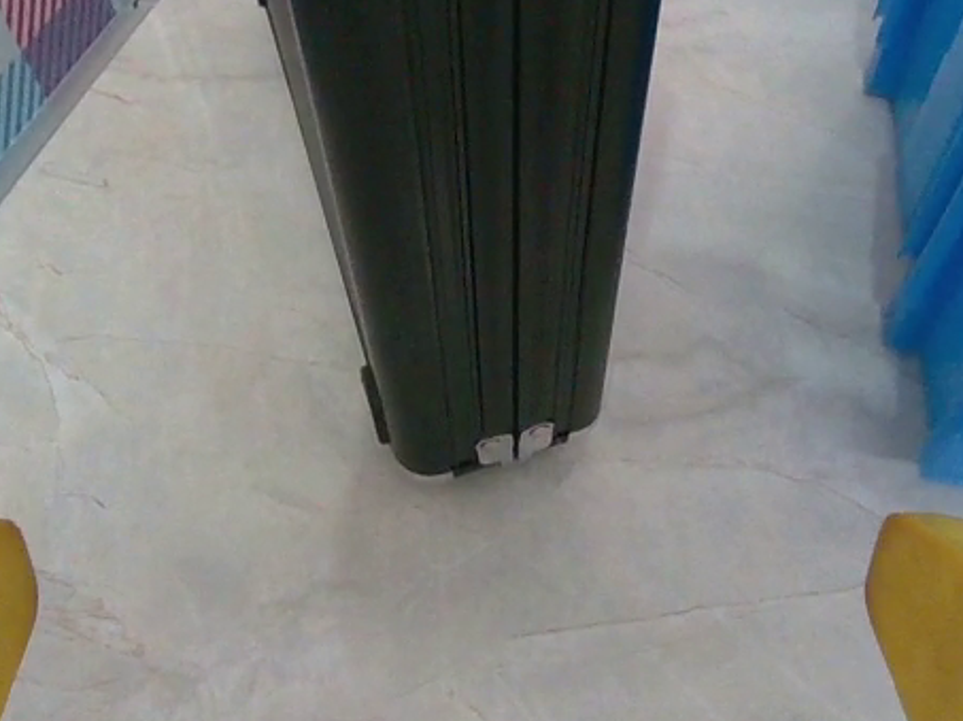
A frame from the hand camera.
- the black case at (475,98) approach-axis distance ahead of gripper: 2.8 in.
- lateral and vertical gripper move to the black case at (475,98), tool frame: 0.2 in to the right, 1.3 in up.
